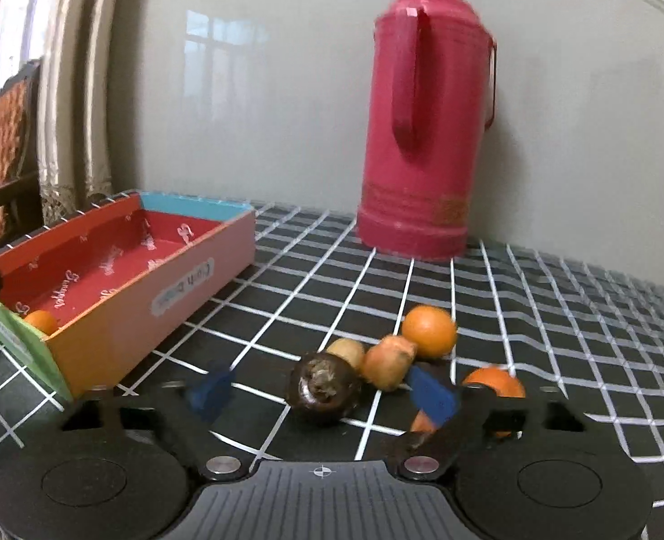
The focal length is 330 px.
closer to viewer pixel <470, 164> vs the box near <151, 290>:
the box near <151, 290>
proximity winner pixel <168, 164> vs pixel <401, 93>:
pixel <401, 93>
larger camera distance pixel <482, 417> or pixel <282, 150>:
pixel <282, 150>
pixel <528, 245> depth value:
18.6 inches
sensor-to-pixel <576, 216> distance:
16.9 inches
